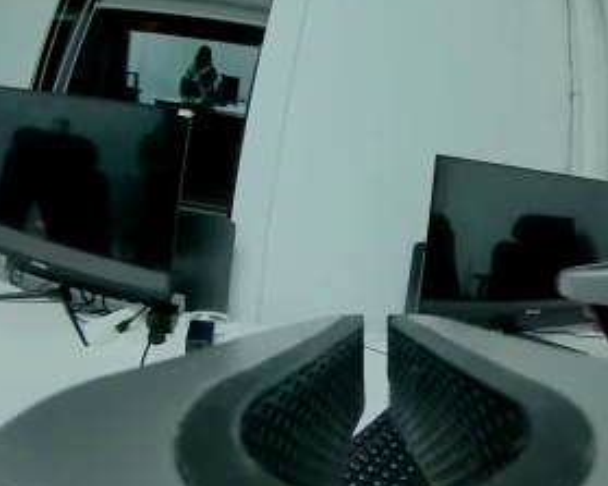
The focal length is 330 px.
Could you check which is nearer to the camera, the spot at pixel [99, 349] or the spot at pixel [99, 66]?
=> the spot at pixel [99, 349]
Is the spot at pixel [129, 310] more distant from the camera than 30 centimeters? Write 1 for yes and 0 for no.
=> 1
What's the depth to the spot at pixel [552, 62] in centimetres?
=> 82.3 centimeters
